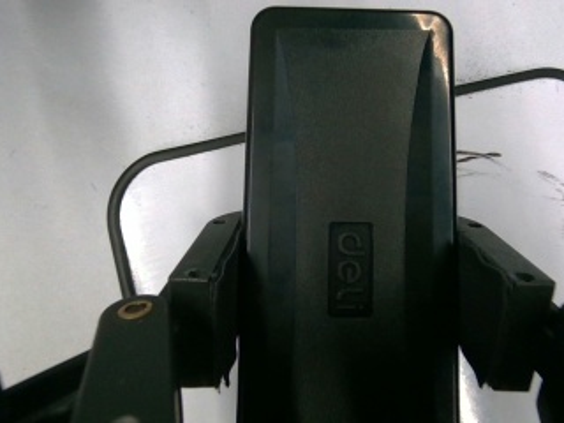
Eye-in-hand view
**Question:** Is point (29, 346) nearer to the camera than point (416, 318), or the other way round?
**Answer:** Point (416, 318).

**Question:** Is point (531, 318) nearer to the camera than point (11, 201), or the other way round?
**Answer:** Point (531, 318).

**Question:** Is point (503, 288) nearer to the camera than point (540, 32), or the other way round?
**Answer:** Point (503, 288).

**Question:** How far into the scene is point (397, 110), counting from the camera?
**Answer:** 79 mm.

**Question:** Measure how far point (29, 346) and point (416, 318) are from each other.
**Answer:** 108 mm.

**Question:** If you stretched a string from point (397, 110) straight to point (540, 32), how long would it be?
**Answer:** 93 mm.

